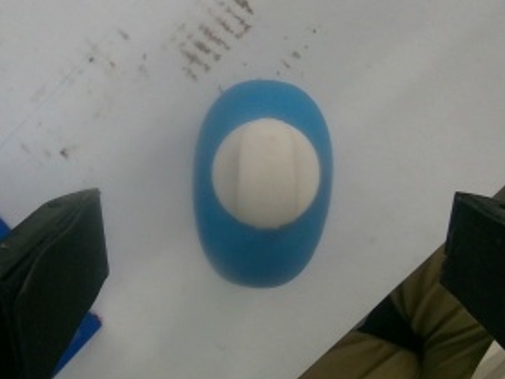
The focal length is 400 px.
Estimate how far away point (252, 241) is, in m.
0.13
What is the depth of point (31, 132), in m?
0.31
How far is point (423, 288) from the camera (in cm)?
46.9
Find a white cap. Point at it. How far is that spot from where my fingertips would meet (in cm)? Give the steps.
Where the fingertips would meet: at (267, 207), depth ≈ 11.4 cm
White cap: at (267, 170), depth ≈ 11.1 cm
Ahead = object depth - fingertip depth = 11.1 - 11.4 = -0.3 cm
Right of the fingertips ≈ 0.0 cm
Down from the fingertips ≈ -1.0 cm
Total distance = √(ahead² + right² + down²) = √((-0.3)² + 0.0² + (-1.0)²) = 1.0 cm
